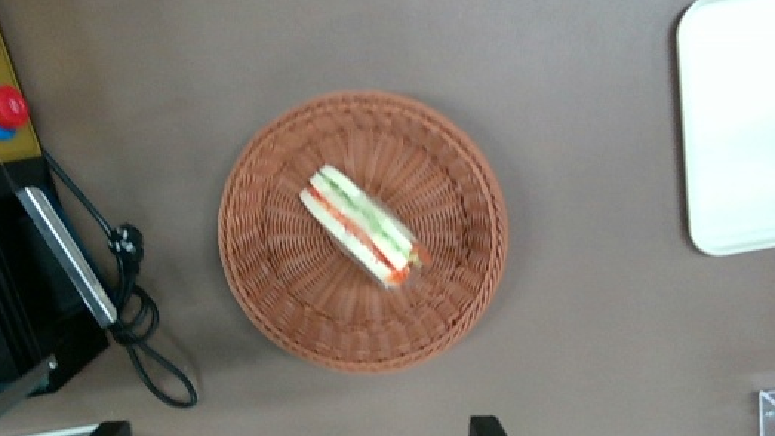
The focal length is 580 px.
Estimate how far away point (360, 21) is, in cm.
58.6
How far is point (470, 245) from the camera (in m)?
0.616
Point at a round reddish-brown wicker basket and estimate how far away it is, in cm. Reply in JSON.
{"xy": [298, 285], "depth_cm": 64.3}
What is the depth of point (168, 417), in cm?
70.3
